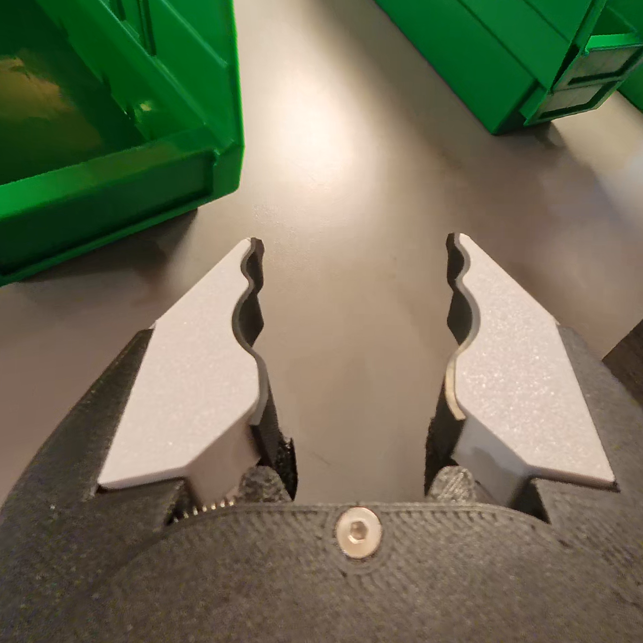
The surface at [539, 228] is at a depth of 0.230m.
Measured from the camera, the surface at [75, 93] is 0.193m away.
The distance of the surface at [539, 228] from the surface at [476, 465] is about 0.215m.
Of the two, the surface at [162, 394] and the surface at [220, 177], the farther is the surface at [220, 177].
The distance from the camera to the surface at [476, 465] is 0.070m.
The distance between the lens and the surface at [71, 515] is 0.064m.
